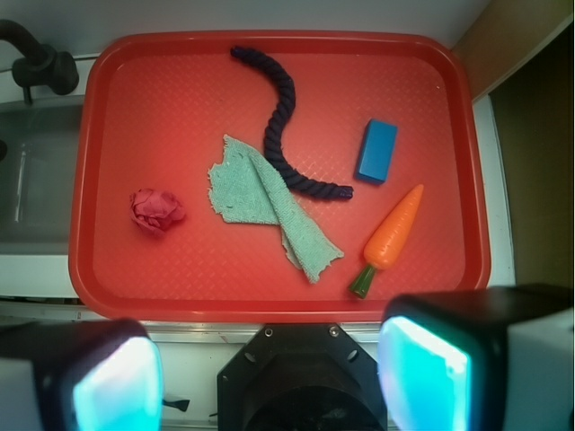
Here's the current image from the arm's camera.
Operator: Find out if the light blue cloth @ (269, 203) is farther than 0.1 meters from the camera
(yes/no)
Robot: yes
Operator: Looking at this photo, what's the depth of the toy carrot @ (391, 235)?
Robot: approximately 0.276 meters
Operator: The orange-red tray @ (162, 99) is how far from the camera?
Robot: approximately 0.302 meters
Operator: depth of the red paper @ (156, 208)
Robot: approximately 0.259 meters
